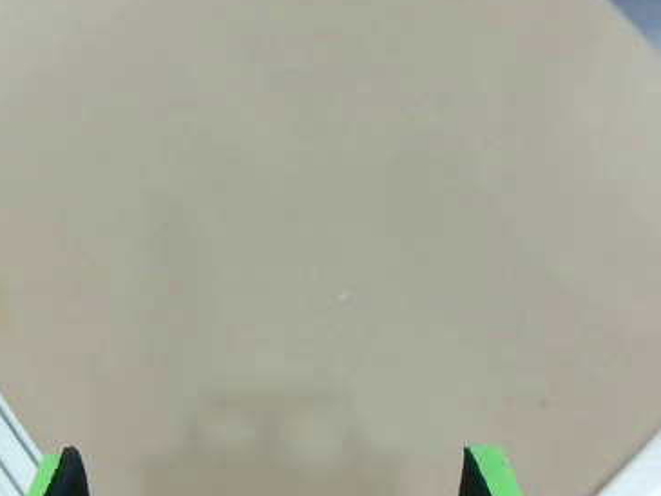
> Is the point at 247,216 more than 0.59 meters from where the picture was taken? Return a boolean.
False
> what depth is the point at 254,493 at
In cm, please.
Close to 40.9 centimeters.
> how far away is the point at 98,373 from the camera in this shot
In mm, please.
Roughly 420 millimeters from the viewpoint.
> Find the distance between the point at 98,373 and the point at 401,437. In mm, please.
roughly 208 millimeters
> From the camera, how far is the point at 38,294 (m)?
The depth is 0.429 meters.
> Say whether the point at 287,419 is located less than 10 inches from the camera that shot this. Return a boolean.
False
